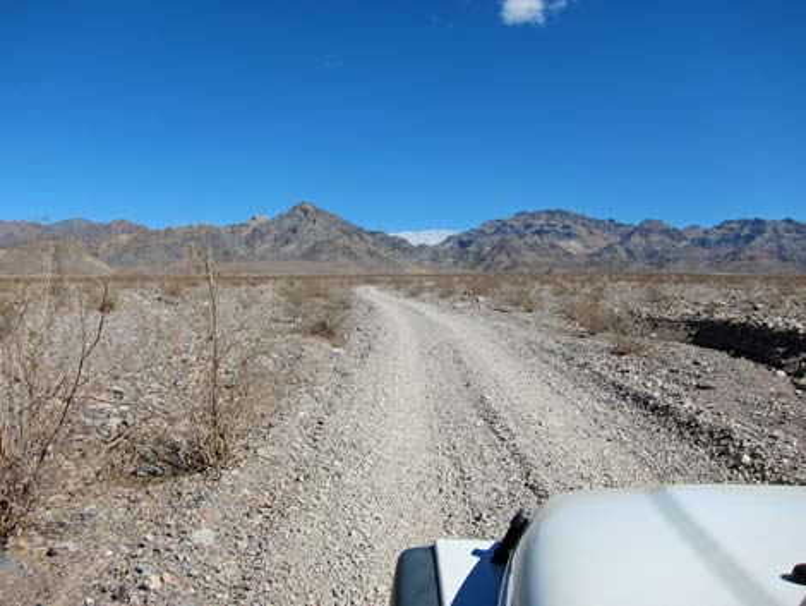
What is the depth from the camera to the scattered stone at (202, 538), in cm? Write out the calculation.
Edges: (189, 537), (215, 537)
Physical span across the line of sight: about 18.2 cm
Apparent span = 215 - 189 = 26 px
Focal length: about 600 px
Distance = focal length * physical span / apparent span = 600 * 18.2 / 26 = 420.0 cm
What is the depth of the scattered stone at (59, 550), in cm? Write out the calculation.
Edges: (45, 552), (77, 547)
Physical span across the line of sight: about 21.1 cm
Apparent span = sqrt((77 - 45)^2 + (552 - 547)^2) = 32 px
Distance = focal length * physical span / apparent span = 600 * 21.1 / 32 = 395.6 cm
